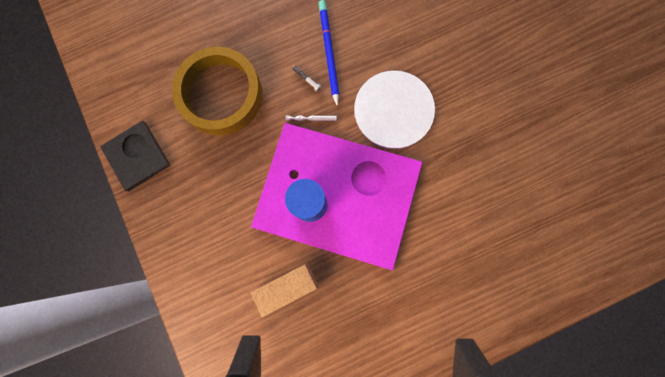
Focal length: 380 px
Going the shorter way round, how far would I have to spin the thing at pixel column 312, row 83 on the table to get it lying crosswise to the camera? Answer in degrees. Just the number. 42
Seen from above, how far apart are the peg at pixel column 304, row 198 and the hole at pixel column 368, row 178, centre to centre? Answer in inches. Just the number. 2.8
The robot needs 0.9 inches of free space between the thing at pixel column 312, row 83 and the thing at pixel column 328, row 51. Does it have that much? No
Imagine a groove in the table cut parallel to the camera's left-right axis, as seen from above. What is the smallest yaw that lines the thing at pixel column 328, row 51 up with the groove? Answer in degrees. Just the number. 82
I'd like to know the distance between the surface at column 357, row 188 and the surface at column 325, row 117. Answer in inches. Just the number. 3.5
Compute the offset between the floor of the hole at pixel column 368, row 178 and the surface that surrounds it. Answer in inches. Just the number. 0.2
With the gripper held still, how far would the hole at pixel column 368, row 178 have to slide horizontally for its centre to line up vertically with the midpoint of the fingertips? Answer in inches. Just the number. 4.1
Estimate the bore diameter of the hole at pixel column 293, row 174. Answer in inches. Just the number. 0.4
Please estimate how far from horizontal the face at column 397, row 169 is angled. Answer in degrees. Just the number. 0
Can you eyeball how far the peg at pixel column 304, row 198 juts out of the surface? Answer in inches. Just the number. 2.4
